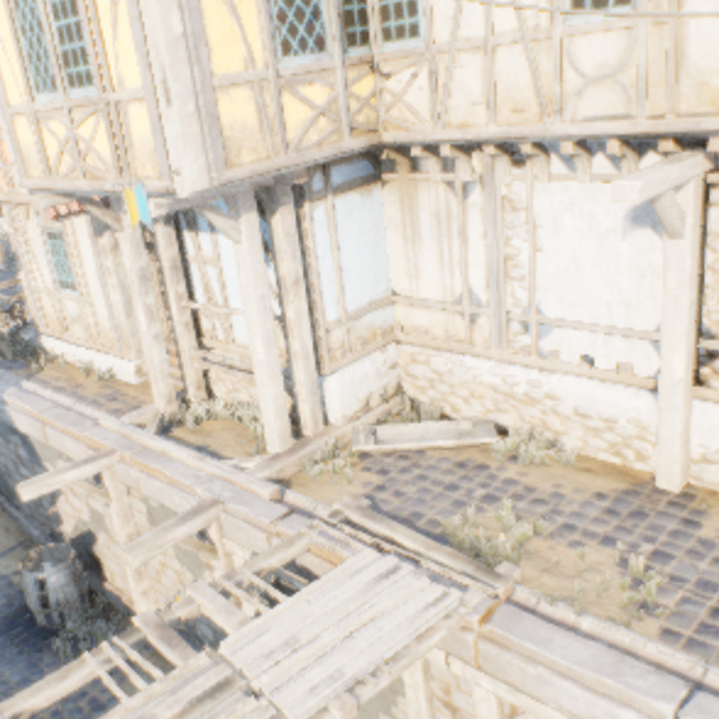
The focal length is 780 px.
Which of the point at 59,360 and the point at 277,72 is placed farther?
the point at 59,360

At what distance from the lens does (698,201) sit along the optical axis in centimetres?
815

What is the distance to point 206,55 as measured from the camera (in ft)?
25.9

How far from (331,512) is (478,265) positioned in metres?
3.83

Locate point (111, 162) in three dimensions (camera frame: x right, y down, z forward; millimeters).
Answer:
(-2905, -2282, 8888)

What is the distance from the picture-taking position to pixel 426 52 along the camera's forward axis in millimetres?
9246

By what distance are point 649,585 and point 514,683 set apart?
157 cm

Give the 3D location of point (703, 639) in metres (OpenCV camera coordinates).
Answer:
(2.96, 2.44, 7.08)

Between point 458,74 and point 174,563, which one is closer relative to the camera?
point 458,74

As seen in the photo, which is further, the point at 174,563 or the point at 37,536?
the point at 37,536

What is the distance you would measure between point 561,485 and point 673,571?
187cm

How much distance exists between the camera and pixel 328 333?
10888 millimetres

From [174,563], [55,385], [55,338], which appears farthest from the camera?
[55,338]

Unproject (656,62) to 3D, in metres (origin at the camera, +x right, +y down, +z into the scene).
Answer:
(2.77, -2.80, 7.70)

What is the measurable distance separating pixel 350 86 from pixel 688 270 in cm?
440

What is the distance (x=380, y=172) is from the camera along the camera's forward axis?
11.1 metres

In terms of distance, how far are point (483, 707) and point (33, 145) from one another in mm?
8580

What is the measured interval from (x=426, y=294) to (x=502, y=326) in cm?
128

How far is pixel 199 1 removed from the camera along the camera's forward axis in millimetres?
7735

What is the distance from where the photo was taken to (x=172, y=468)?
10.7 meters

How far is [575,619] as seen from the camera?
7.36 m

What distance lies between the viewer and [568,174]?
9.26m

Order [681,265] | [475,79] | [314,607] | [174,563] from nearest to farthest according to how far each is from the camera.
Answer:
[314,607], [681,265], [475,79], [174,563]
